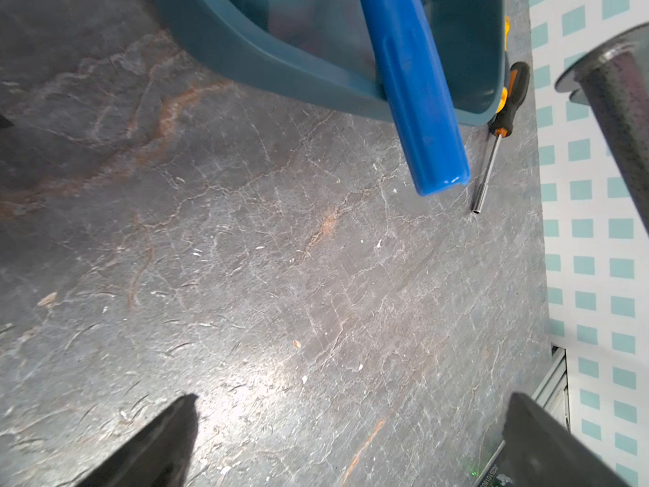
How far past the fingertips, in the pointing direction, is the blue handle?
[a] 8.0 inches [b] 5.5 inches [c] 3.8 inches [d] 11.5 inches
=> c
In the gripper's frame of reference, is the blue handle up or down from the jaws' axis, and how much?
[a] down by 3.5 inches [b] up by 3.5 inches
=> b
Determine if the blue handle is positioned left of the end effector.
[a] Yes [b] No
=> b
